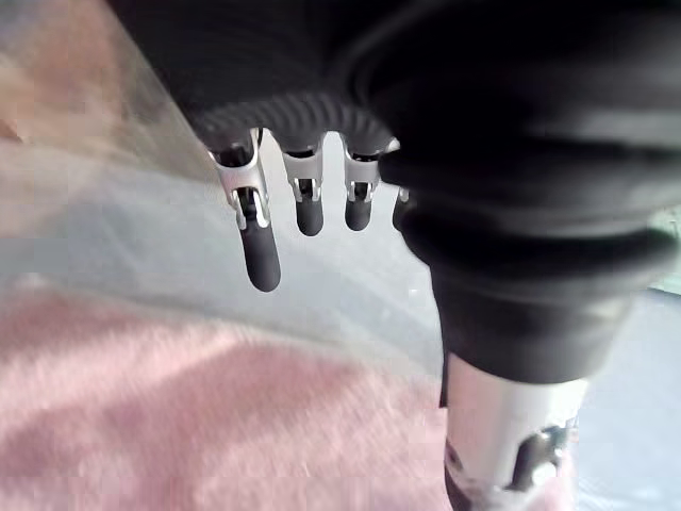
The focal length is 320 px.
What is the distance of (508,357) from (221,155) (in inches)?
3.95

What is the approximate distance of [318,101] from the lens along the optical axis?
0.072 meters

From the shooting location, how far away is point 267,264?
15.7 cm

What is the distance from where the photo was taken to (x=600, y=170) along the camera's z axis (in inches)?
1.82

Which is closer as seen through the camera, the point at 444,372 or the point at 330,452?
the point at 444,372

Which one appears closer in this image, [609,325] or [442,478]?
[609,325]

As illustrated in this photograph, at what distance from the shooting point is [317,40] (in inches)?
2.21

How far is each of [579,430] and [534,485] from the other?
0.603ft

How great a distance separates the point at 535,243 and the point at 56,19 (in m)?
0.296

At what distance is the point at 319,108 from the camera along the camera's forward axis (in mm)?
75

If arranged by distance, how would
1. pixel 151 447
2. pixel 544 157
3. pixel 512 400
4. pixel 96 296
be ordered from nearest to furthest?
pixel 544 157 → pixel 512 400 → pixel 151 447 → pixel 96 296

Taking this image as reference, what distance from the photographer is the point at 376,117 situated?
66mm

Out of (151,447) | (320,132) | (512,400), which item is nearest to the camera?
(512,400)

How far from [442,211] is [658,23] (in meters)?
0.035

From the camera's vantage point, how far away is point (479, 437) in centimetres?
7.6

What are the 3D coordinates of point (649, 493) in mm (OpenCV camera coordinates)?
(198, 149, 212)

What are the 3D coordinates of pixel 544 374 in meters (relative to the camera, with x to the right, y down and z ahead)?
(0.037, 0.020, 0.063)

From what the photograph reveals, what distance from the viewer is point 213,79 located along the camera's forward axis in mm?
70

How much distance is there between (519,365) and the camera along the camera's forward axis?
0.064 m

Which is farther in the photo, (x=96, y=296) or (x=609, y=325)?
(x=96, y=296)

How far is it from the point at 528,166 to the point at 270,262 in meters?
0.128

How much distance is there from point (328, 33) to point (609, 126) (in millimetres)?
45

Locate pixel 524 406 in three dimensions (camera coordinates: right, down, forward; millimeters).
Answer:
(35, 28, 67)
